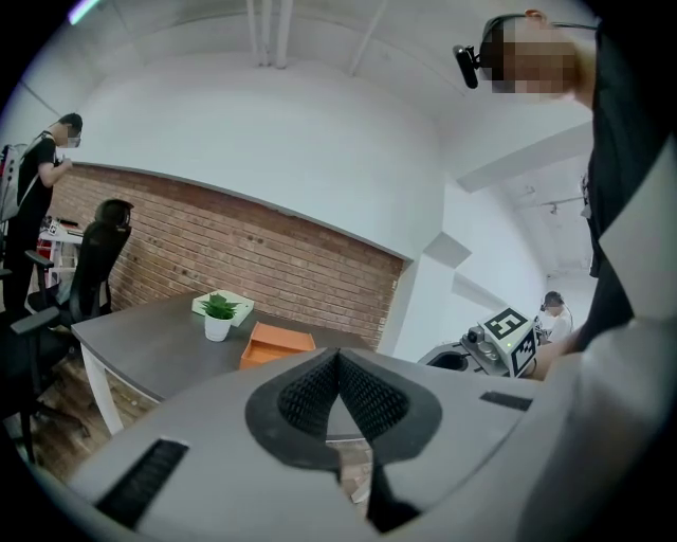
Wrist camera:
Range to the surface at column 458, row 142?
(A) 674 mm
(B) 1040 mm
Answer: B
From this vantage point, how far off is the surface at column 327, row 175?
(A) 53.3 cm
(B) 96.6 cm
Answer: B
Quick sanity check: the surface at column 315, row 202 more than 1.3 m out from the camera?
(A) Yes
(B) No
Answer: B
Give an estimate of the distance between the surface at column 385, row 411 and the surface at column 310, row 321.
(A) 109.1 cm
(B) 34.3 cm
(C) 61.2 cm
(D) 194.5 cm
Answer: A
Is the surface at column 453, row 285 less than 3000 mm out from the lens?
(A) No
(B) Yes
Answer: B
